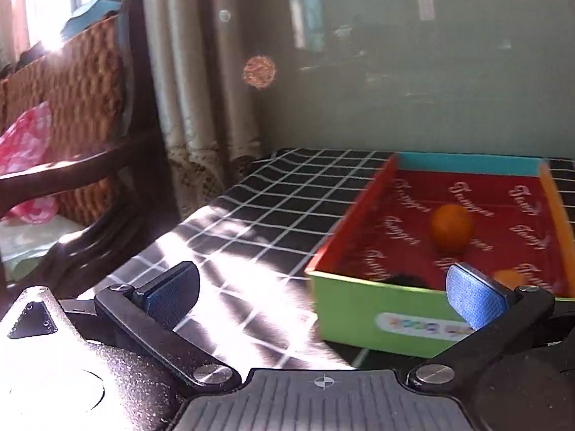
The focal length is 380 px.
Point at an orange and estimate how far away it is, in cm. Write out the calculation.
Position in the image: (452, 225)
Opposite edges: (452, 204), (452, 255)
Apparent size = 255 − 204 = 51 px
Physical size ≈ 4.4 cm
Distance = focal length × physical size ÷ apparent size = 380 × 4.4 ÷ 51 = 32.8 cm
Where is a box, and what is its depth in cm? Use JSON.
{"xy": [523, 231], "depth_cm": 33.0}
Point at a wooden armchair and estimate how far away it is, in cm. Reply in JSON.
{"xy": [120, 124], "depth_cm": 70.4}
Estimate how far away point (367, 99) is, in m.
0.637
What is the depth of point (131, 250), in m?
0.671
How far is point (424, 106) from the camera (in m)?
0.596
